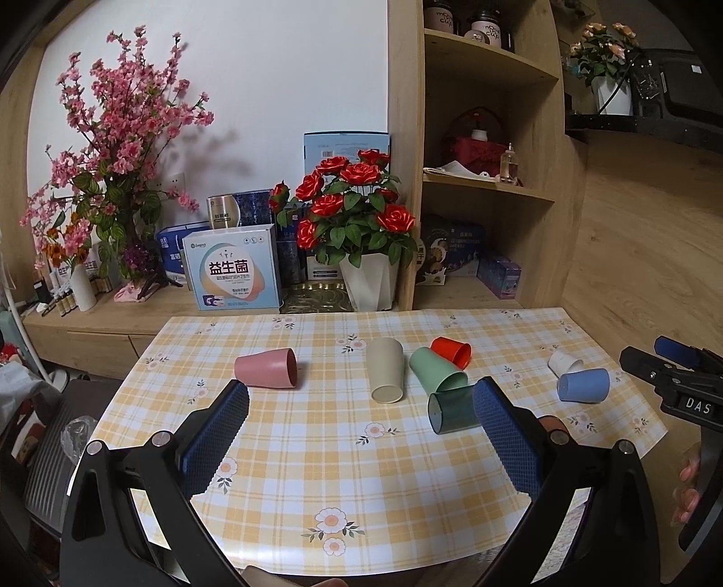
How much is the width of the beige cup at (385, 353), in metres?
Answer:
0.064 m
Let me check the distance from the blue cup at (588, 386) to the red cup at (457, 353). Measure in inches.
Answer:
11.4 in
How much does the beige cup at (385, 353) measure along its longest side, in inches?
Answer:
4.7 in
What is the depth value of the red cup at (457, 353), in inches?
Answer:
20.9 in
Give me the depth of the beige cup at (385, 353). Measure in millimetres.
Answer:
481 mm
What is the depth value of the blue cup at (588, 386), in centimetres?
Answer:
38.2 cm
